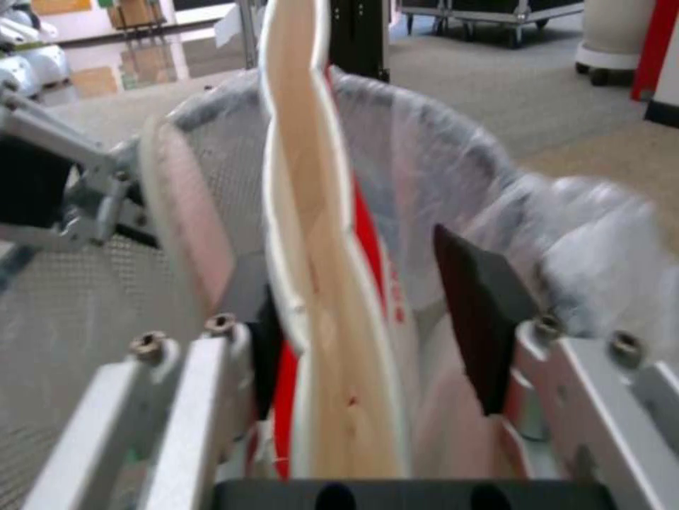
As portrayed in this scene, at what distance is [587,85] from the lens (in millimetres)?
1532

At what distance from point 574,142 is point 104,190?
52.57 inches

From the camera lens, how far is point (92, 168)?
6.20 inches

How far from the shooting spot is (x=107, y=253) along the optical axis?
7.14 inches

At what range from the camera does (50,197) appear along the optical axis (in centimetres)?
14.6

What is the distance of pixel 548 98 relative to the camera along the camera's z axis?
1.45 metres

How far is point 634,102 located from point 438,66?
3.173ft

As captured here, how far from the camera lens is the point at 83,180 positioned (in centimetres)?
15.6

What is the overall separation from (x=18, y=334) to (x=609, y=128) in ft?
4.96

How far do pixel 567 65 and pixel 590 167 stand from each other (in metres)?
1.09

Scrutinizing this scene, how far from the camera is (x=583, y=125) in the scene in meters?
1.21

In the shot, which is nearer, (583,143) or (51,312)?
(51,312)

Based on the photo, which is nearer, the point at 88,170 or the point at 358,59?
the point at 88,170

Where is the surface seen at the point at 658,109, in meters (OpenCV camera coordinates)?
(1.047, -0.352, 1.116)

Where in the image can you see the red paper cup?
(318, 283)

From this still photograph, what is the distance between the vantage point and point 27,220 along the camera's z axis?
0.461 ft

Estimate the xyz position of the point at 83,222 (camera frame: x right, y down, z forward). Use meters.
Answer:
(-0.118, -0.011, 0.158)
